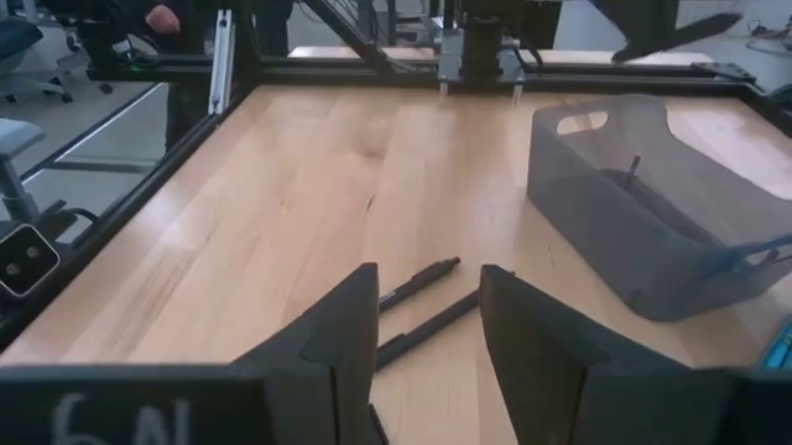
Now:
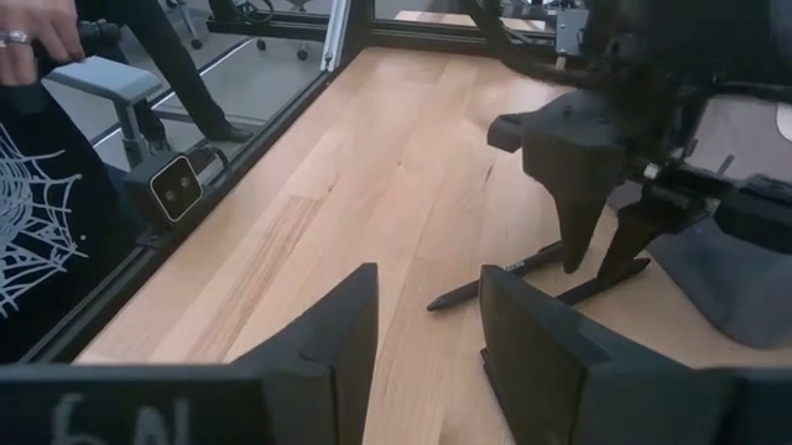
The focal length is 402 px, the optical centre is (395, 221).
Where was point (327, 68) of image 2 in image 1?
[215, 111]
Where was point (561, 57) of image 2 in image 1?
[443, 83]
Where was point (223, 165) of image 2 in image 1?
[92, 223]
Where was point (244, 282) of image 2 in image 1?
[105, 351]
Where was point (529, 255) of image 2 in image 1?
[401, 283]
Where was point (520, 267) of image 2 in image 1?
[390, 297]
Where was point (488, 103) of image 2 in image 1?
[375, 133]
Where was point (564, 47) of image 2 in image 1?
[446, 73]
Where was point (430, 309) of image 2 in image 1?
hidden
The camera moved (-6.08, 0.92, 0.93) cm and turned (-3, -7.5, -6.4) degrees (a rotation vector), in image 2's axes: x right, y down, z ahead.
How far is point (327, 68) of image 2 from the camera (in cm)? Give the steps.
Match in image 1: (215, 111)
Lens distortion: small
Without the rotation = (215, 111) rotated by (3, 7.5, 6.4) degrees = (286, 78)
Disparity in x = 286 - 327 = -41 px
Pixels from centre = 286 - 395 = -109 px
Depth = (focal length × move right - pixels from centre × move ahead) / disparity = (402 × (-6.08) - (-109) × 0.93) / (-41) = (-2444.16 - (-101.37)) / (-41) = -2342.79 / (-41) = 57.1 cm
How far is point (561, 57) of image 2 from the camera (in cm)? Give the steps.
Match in image 1: (443, 83)
Lens distortion: small
Without the rotation = (443, 83) rotated by (3, 7.5, 6.4) degrees = (516, 64)
Disparity in x = 516 - 561 = -45 px
Pixels from centre = 516 - 395 = 121 px
Depth = (focal length × move right - pixels from centre × move ahead) / disparity = (402 × (-6.08) - 121 × 0.93) / (-45) = (-2444.16 - 112.53) / (-45) = -2556.69 / (-45) = 56.8 cm
